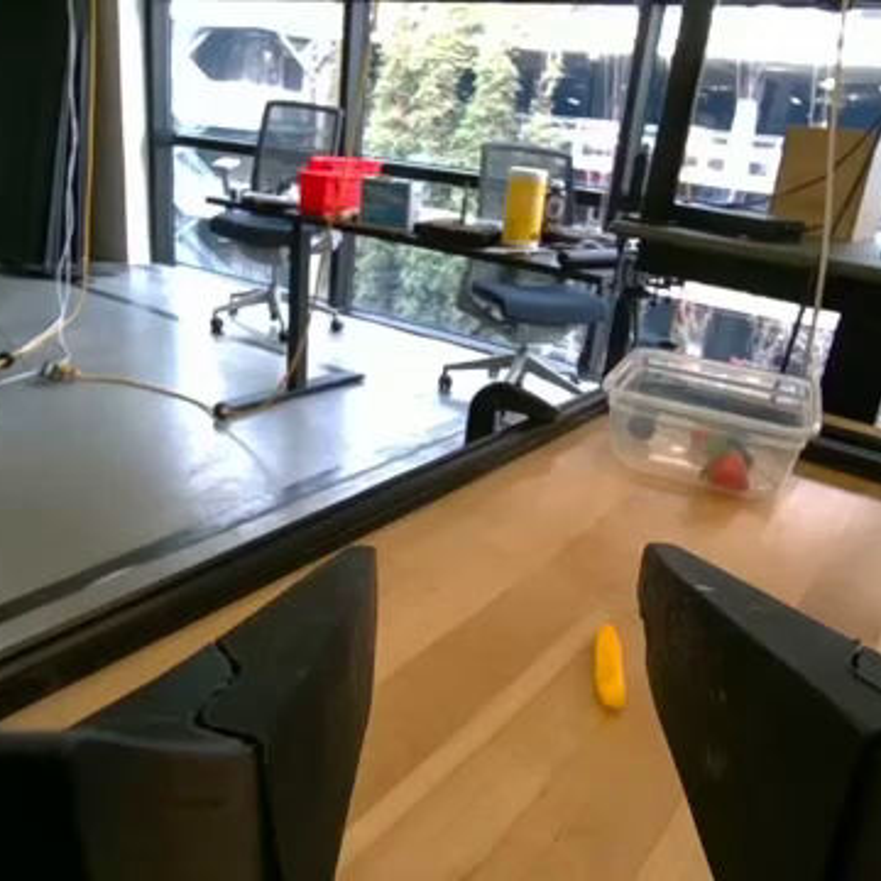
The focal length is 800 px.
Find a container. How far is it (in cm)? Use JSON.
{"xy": [713, 419], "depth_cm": 60.3}
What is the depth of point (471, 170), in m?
3.659
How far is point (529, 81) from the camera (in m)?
3.457
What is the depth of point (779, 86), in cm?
270.7
